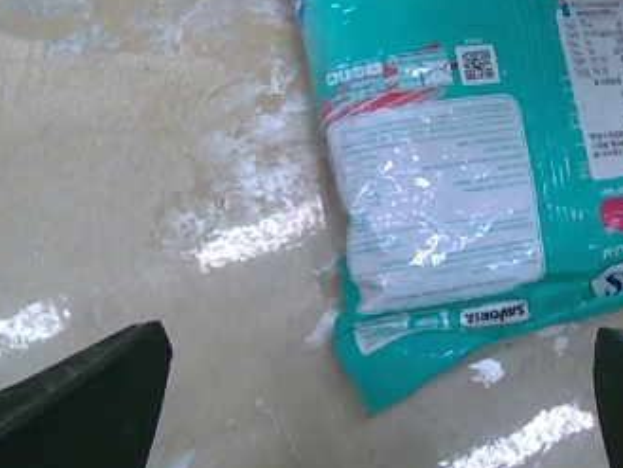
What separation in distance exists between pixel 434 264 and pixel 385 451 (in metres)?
0.06

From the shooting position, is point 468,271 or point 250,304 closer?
point 468,271

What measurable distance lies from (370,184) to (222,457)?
9.1 cm

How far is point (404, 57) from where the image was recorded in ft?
0.70

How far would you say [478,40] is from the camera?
21.5 centimetres

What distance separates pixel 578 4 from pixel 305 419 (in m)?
0.15

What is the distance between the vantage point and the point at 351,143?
211 mm

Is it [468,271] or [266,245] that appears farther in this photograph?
[266,245]

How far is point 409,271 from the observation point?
0.679 feet

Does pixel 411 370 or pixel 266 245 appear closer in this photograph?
pixel 411 370

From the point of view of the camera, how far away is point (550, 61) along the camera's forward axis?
21.5cm

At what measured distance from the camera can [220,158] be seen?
0.24 metres

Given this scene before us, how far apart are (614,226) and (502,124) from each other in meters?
0.05

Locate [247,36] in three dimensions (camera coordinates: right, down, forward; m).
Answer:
(-0.020, -0.064, 0.244)

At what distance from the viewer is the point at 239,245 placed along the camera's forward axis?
0.762ft

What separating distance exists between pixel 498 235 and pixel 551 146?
3.2cm

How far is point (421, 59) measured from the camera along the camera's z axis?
0.21 metres

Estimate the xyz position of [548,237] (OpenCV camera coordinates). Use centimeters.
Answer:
(6.9, 0.1, 20.9)

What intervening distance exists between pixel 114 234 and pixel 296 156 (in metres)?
0.06

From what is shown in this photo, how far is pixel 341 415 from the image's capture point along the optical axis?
0.739ft

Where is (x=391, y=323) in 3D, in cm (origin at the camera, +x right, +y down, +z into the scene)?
(2.3, 2.5, 21.1)
